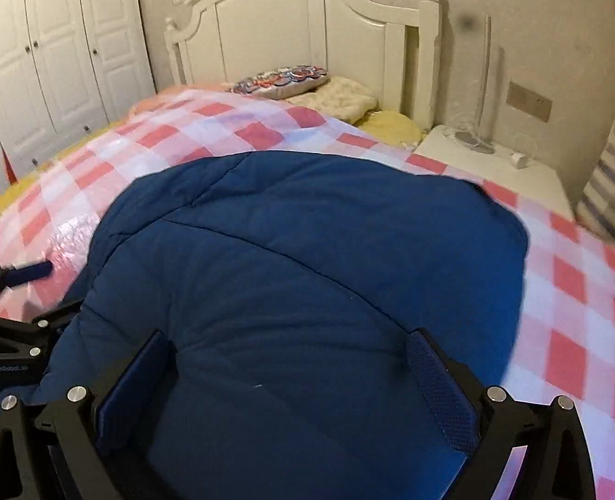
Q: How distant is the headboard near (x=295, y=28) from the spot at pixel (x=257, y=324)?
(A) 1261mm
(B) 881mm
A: A
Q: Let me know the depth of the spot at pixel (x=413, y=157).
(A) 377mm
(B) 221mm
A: A
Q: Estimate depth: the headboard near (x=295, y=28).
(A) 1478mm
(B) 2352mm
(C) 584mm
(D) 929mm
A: D
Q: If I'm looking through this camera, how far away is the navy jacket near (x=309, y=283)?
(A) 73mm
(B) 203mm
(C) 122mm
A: C
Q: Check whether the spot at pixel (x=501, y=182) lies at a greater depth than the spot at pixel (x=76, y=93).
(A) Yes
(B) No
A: B
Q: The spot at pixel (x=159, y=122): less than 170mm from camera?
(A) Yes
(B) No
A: B
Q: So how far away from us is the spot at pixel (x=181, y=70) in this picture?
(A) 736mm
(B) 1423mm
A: B
